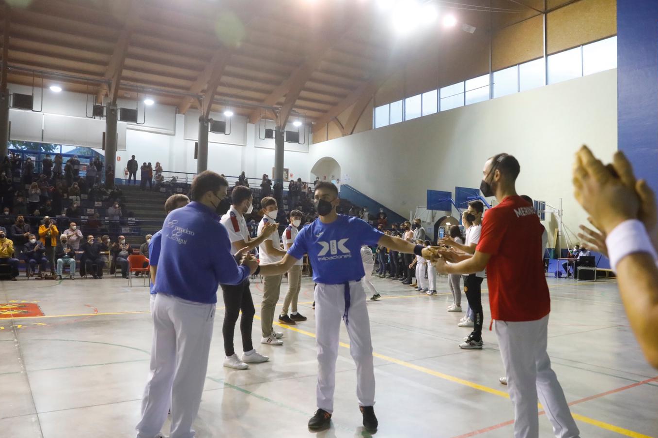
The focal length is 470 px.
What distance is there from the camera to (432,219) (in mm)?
24232

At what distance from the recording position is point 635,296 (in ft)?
3.19

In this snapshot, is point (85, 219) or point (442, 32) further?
point (442, 32)

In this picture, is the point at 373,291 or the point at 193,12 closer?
the point at 373,291

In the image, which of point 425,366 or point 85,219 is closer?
point 425,366

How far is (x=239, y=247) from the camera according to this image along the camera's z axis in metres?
5.51

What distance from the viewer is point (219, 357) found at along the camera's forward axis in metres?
6.07

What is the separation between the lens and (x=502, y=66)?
72.4 feet

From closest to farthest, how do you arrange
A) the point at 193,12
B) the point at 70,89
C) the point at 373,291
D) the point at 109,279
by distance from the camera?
1. the point at 373,291
2. the point at 109,279
3. the point at 193,12
4. the point at 70,89

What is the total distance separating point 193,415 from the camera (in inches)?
132

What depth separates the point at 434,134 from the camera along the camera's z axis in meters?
24.9

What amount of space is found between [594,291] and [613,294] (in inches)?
27.2

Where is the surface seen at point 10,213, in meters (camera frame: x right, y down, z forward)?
(-11.96, -0.22, 18.02)

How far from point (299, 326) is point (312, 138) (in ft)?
92.4

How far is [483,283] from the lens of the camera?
54.2 ft

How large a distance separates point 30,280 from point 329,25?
55.7 ft

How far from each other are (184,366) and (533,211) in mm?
2701

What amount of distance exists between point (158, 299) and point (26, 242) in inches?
618

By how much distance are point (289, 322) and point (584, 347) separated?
476 centimetres

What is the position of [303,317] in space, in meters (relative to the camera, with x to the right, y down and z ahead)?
(-0.48, 1.86, 8.97)

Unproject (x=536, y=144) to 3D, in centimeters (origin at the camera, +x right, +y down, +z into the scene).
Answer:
(890, -318, 2017)

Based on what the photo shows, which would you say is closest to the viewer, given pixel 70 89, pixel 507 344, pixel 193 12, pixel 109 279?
pixel 507 344

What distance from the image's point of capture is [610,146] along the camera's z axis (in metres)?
17.7
